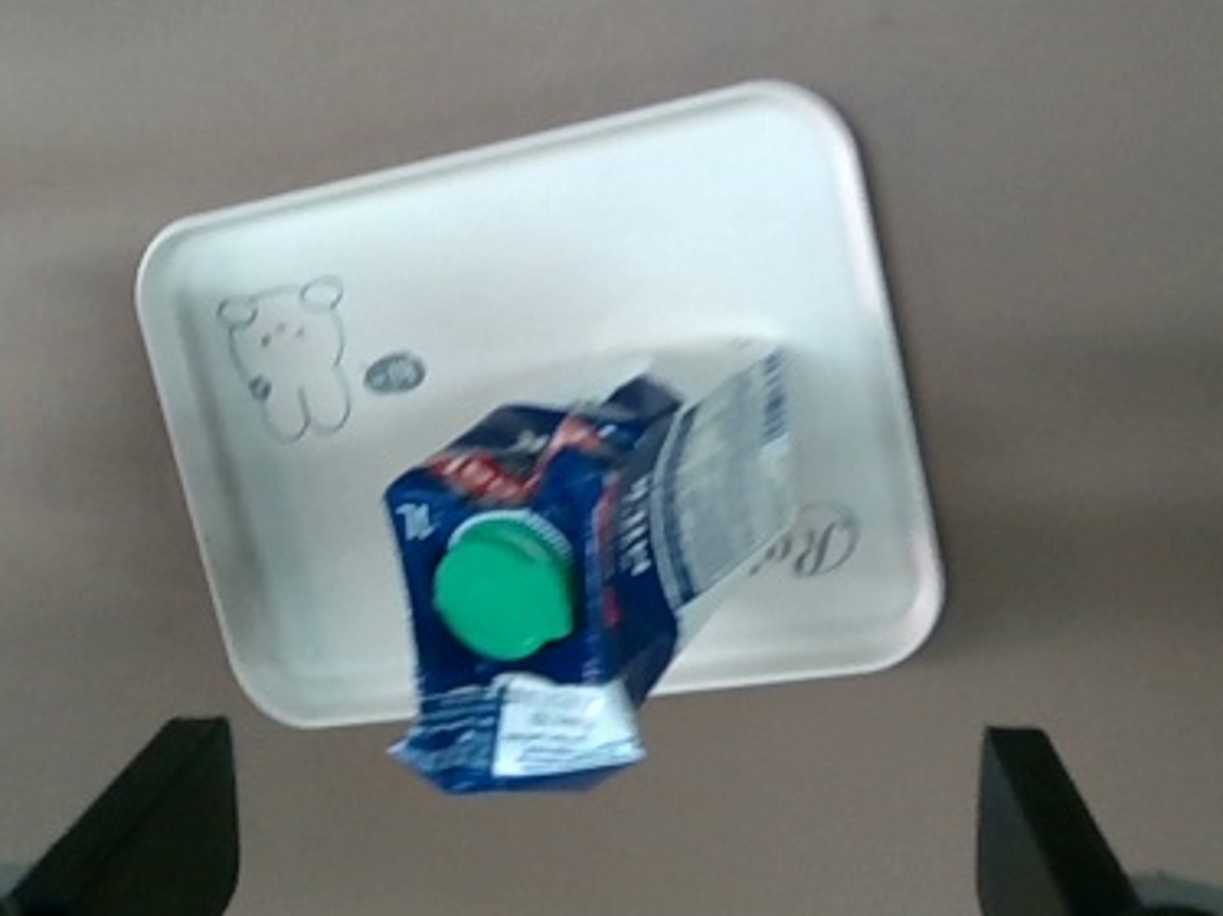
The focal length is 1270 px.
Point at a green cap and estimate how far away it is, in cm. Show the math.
Location: (505, 574)
Edge pixels: (503, 515), (503, 659)
Apparent span = 659 - 515 = 144 px
Actual span ≈ 3.7 cm
Depth = focal length · actual span / apparent span = 1270 · 3.7 / 144 = 32.6 cm
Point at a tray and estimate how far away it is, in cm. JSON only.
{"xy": [338, 325], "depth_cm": 51.9}
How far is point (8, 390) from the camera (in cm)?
57.0
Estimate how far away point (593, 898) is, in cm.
52.9
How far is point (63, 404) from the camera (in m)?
0.563
